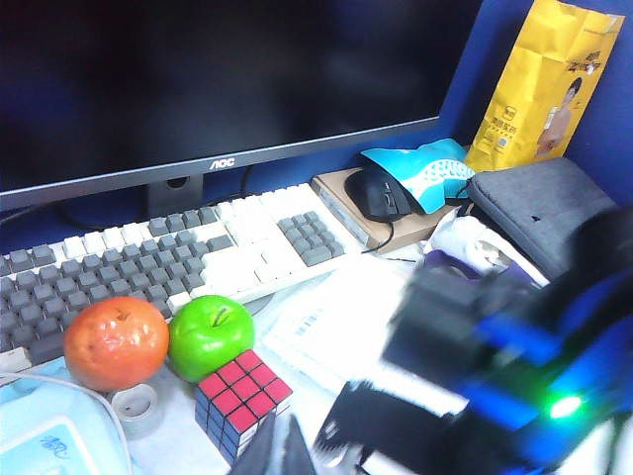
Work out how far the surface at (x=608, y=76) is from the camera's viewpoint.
approximately 710 millimeters
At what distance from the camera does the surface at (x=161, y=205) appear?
approximately 517 millimeters
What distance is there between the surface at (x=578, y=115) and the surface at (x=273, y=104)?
approximately 572 millimeters
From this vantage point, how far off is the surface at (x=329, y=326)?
approximately 500 millimeters
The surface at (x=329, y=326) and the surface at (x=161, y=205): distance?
approximately 237 millimeters
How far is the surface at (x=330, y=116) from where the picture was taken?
approximately 453 millimeters
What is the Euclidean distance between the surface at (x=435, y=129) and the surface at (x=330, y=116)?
approximately 396 millimeters
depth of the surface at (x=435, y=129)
approximately 794 millimeters
